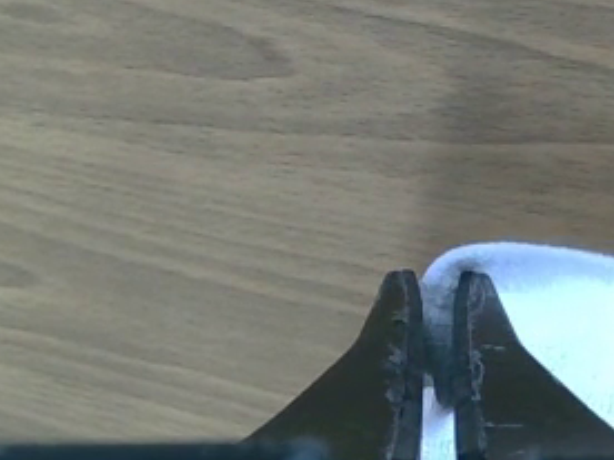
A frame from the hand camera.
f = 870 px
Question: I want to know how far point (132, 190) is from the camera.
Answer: Around 9.4 inches.

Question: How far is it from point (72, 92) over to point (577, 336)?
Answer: Around 5.9 inches.

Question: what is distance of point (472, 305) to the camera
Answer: Around 4.9 inches.

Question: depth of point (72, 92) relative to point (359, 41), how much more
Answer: Around 1.3 inches.

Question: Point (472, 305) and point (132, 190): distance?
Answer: Around 5.4 inches.

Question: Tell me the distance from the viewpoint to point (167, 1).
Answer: Around 9.3 inches.

